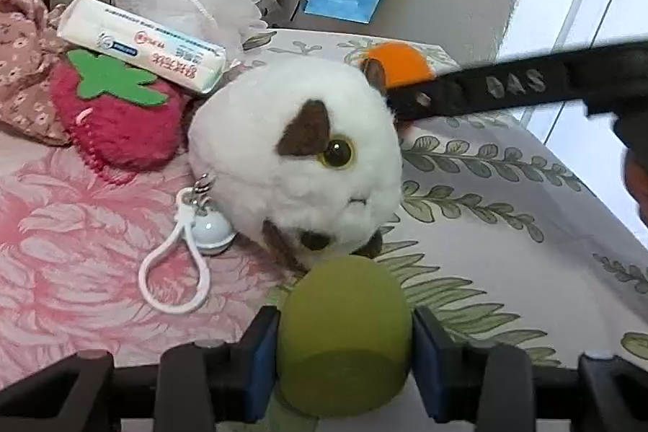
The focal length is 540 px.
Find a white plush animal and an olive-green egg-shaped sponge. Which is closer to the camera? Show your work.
White plush animal: pixel (295, 161), depth: about 16.5 cm
Olive-green egg-shaped sponge: pixel (344, 327), depth: about 13.2 cm
Depths: 13.2 < 16.5
Answer: olive-green egg-shaped sponge
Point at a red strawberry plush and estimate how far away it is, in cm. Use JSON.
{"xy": [115, 117], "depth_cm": 20.5}
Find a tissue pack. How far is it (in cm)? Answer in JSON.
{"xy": [144, 44], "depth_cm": 22.2}
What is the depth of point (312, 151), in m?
0.165
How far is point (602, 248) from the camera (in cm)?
26.6
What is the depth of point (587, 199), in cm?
30.3
